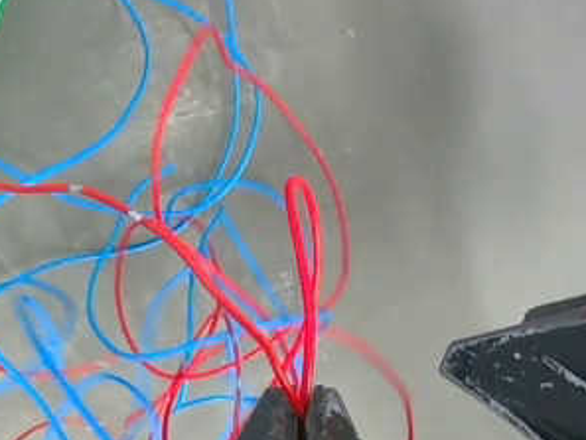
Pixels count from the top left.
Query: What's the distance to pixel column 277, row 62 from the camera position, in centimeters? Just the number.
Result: 32.8
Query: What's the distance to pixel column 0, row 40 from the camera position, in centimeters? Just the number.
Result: 28.4
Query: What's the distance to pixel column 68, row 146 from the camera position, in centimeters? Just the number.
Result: 29.9
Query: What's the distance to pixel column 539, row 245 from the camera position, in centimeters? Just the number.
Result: 40.5
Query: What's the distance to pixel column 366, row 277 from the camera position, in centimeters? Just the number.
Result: 36.5
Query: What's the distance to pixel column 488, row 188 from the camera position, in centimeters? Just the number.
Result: 38.5
